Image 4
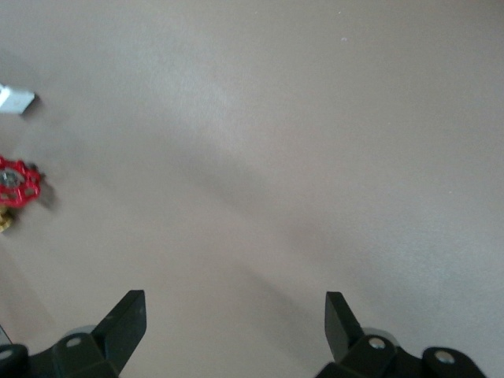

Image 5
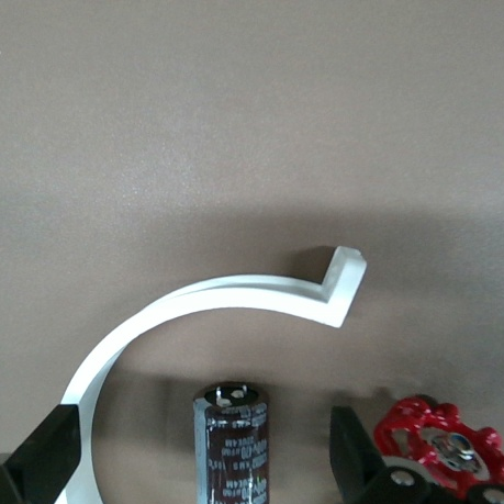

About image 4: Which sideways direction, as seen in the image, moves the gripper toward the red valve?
Left.
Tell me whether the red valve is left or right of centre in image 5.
Right.
